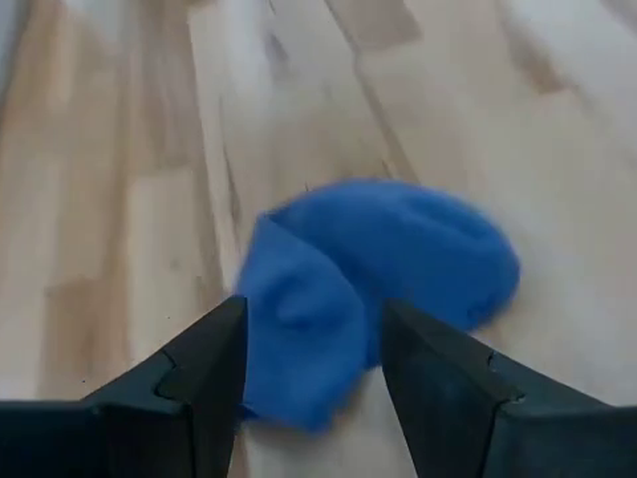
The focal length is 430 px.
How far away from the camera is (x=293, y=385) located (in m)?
0.152

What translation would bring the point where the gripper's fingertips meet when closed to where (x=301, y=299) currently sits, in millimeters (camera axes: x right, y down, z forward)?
(-7, 3, 55)

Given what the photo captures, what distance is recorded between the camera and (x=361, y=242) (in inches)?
6.76

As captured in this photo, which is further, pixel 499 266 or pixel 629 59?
pixel 629 59

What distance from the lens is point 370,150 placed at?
0.209 m

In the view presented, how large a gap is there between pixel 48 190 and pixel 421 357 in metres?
0.230

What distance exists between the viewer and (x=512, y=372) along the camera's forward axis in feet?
0.230

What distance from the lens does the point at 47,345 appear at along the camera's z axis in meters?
0.179

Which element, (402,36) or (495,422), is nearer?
(495,422)

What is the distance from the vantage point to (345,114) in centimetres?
22.3

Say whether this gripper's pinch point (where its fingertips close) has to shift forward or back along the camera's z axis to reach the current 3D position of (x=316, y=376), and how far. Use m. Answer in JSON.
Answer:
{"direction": "forward", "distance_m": 0.044}

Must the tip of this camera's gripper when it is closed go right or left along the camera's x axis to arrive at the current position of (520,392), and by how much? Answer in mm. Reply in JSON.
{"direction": "right", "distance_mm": 29}

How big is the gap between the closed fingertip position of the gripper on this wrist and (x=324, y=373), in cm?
5.2

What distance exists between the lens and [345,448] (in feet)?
0.478

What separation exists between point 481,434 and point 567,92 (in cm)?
19.6

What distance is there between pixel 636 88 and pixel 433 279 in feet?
0.444

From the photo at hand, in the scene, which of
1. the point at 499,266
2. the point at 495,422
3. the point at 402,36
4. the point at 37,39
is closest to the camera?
the point at 495,422

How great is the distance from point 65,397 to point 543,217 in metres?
0.207

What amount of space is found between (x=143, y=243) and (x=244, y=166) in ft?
0.205

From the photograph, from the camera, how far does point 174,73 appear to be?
0.261 metres

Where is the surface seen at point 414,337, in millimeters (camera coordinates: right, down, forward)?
(18, 19, 84)

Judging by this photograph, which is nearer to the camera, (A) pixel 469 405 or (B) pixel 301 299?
(A) pixel 469 405

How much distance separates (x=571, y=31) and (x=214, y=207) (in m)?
0.200

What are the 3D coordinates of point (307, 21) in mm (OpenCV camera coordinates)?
(-8, -134, 266)

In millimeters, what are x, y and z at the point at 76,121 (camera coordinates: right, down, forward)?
(-151, -73, 254)

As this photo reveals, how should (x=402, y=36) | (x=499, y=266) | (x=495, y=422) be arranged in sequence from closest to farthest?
(x=495, y=422), (x=499, y=266), (x=402, y=36)

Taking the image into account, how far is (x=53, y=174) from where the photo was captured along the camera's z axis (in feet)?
0.764
